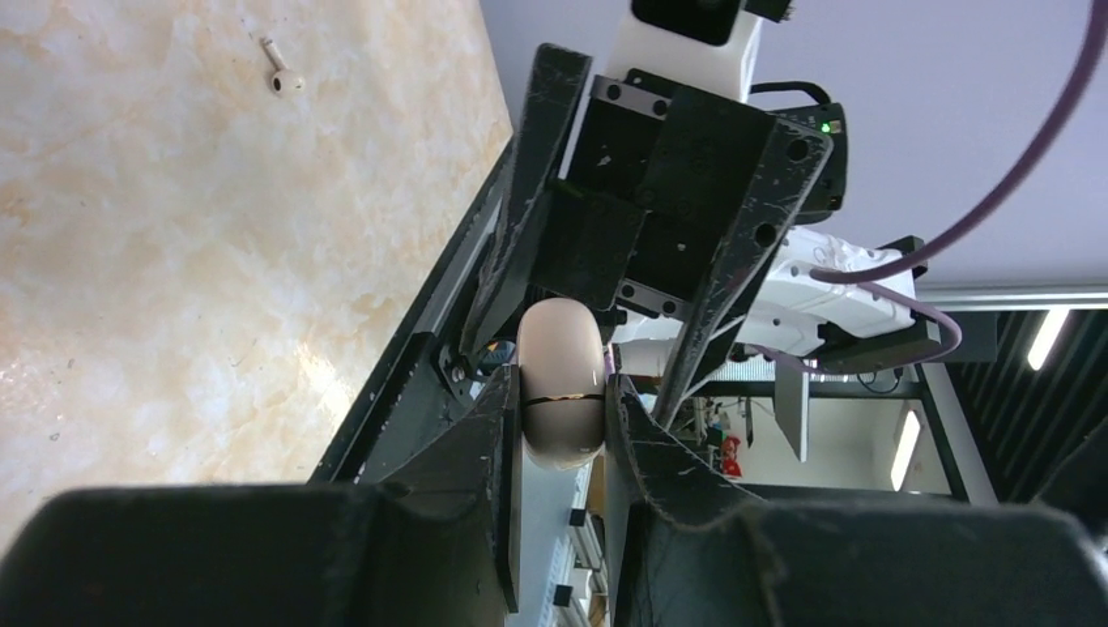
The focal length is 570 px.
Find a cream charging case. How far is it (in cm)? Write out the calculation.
Location: (561, 382)
Opposite edges: (555, 298), (570, 468)
Apparent span = √((570 - 555)² + (468 - 298)²) = 171 px
True span ≈ 4.3 cm
Distance from the camera = focal length · true span / apparent span = 570 · 4.3 / 171 = 14.3 cm
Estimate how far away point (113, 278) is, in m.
0.238
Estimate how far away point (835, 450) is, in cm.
564.0
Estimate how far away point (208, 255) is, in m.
0.283
